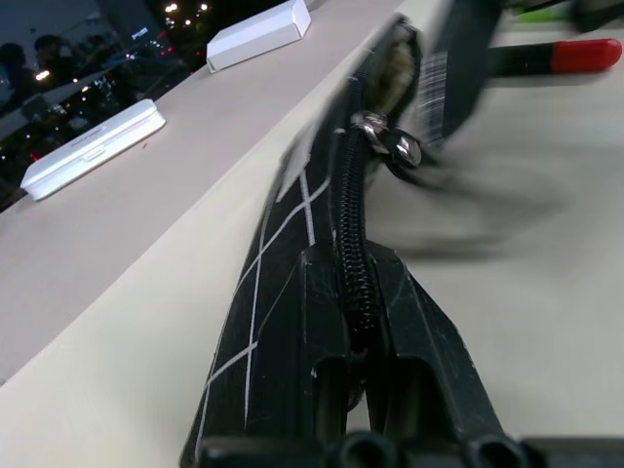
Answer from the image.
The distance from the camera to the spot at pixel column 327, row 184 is 103 mm.
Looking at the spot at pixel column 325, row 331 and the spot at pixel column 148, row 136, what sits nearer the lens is the spot at pixel column 325, row 331.
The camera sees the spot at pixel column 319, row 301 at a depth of 67 mm.
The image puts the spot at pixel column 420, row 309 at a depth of 67 mm.
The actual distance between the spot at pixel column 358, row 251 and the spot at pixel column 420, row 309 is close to 17 mm.
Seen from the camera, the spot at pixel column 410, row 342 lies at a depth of 61 mm.
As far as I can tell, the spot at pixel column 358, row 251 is 78 mm from the camera.
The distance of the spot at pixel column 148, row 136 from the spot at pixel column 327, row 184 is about 494 mm.
